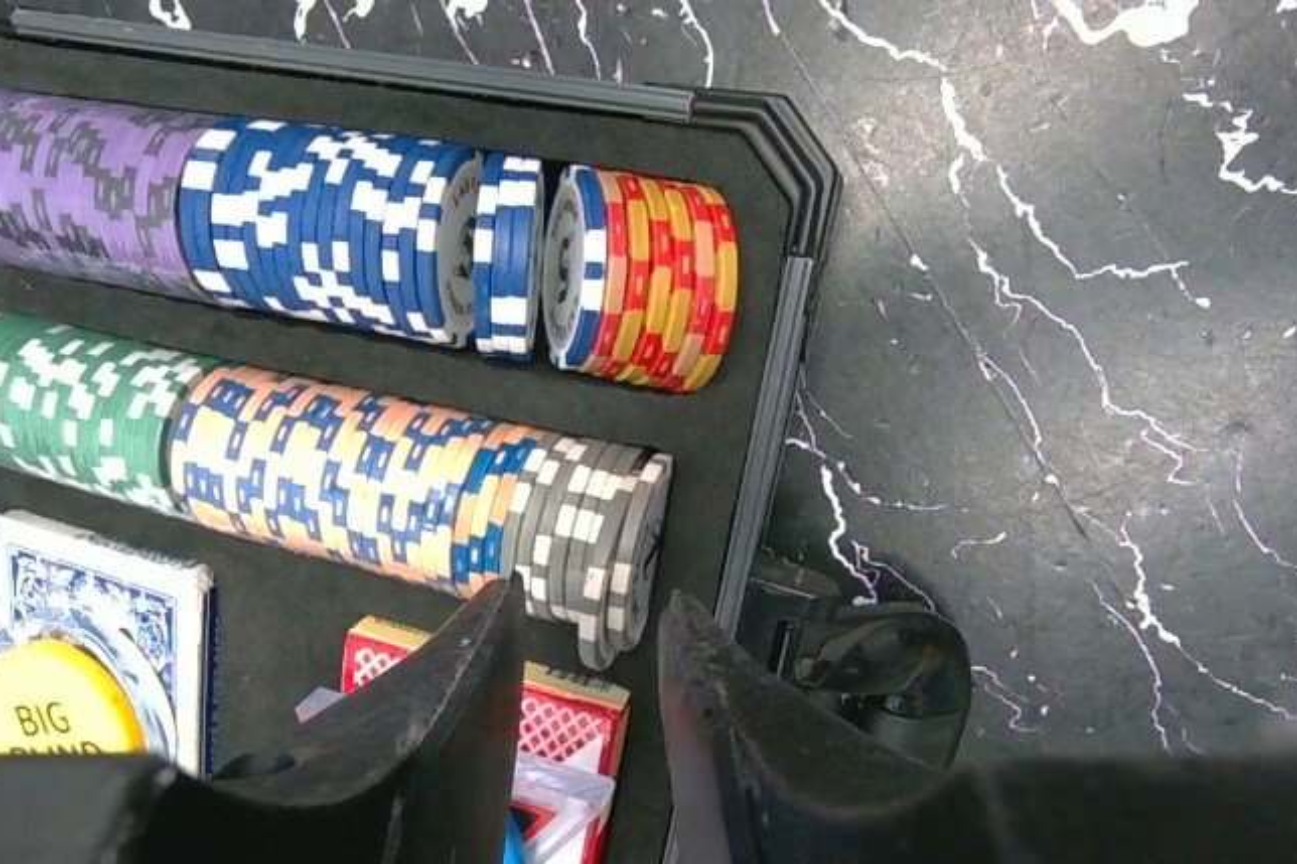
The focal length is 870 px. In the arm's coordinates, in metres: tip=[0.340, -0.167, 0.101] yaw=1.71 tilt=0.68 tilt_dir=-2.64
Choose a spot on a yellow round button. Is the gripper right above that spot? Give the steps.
Yellow round button: pixel (49, 699)
Going straight down, the gripper lands at: (616, 560)
Error right in the picture ≈ -0.142 m
Error up in the picture ≈ -0.047 m
Picture right, in the arm's axes = (cos(yaw), sin(yaw)) = (cos(1.71), sin(1.71)) = (-0.139, 0.990)
Picture up, in the arm's axes = (-sin(yaw), cos(yaw)) = (-0.990, -0.139)
Move = error right × picture right + error up × picture up = -0.142 × (-0.139, 0.990) + (-0.047) × (-0.990, -0.139) = (0.066, -0.134) m
Goal = tip + move = (0.340, -0.167) + (0.066, -0.134) = (0.406, -0.301) m
Length of the move = √(0.066² + (-0.134)²) = 0.149 m
Lined up (within 0.02 m)? 0.149 ≥ 0.02, so no
